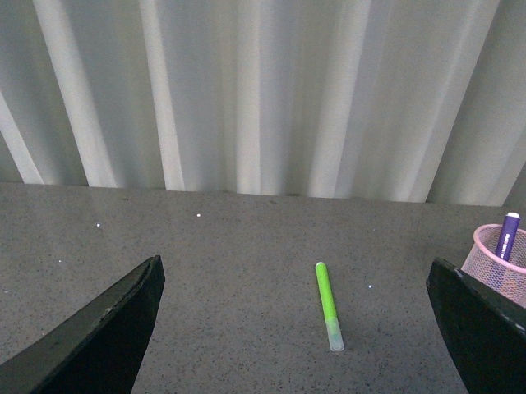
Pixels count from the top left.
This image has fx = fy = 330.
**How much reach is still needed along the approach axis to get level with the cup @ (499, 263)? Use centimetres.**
About 19.7 centimetres

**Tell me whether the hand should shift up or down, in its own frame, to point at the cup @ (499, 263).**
Down

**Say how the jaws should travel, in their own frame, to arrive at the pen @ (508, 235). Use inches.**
Right 11.7 inches, down 6.6 inches and forward 9.9 inches

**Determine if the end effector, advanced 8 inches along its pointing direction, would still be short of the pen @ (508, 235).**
Yes

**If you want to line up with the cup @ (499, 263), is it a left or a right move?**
Right

